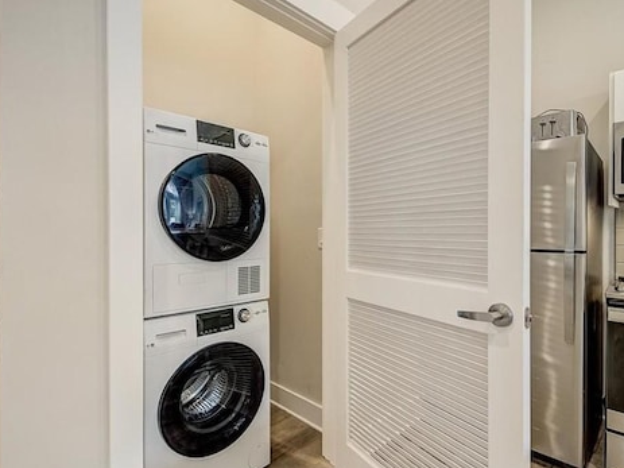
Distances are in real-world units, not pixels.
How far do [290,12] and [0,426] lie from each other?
1.80m

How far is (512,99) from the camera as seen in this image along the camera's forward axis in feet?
3.25

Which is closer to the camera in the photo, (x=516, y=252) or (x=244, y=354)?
(x=516, y=252)

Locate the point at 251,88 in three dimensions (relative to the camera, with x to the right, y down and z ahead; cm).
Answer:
(-45, -109, 268)

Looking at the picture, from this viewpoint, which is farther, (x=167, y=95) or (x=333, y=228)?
(x=167, y=95)

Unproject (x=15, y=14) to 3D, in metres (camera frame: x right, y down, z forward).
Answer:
(-0.86, -0.64, 1.08)

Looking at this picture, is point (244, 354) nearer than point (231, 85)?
Yes

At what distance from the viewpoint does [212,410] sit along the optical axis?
1613 millimetres

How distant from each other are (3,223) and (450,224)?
1.40 metres

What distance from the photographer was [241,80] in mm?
2632

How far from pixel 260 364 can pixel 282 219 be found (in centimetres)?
106

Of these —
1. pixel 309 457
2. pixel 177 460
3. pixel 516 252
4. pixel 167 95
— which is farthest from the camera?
pixel 167 95

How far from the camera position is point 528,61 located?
0.97 metres

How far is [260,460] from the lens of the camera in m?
1.74

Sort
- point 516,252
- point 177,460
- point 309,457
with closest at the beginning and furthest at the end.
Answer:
point 516,252, point 177,460, point 309,457

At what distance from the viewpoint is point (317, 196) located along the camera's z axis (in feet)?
7.21

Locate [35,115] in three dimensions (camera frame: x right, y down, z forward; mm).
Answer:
(-810, -349, 1085)

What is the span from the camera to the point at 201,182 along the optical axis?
4.96 feet

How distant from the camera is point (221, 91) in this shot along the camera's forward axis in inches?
100

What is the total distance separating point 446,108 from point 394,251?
0.56 metres

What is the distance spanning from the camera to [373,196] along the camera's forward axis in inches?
59.4

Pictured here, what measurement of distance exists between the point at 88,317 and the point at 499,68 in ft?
4.72

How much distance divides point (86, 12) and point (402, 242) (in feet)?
4.16
